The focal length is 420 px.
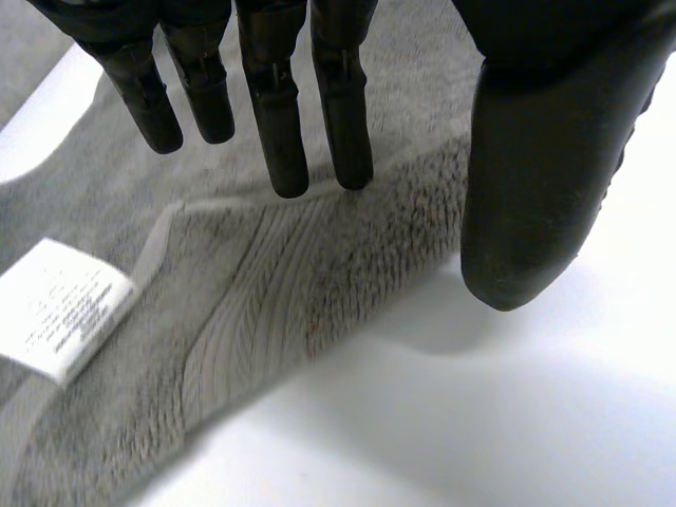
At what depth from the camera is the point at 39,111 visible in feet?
1.669

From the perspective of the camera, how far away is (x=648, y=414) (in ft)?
0.404

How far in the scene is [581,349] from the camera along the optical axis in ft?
0.448

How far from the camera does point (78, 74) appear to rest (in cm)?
51.5

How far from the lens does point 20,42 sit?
56.1 cm

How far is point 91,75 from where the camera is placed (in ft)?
1.596

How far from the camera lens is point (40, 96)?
542 mm

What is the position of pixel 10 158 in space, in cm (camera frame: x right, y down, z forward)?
(-37.2, -11.1, 46.5)

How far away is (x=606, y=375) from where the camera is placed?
13.1 centimetres

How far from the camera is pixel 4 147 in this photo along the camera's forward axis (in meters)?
0.497

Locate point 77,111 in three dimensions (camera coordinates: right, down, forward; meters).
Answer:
(-0.280, -0.156, 0.440)
